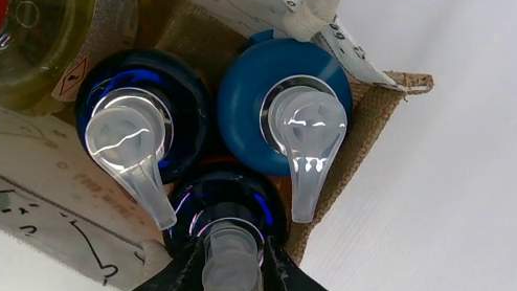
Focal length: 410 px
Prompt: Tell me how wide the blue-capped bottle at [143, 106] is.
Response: 5.2cm

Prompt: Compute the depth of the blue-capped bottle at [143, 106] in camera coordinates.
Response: 12.2cm

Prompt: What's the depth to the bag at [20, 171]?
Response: 17.3cm

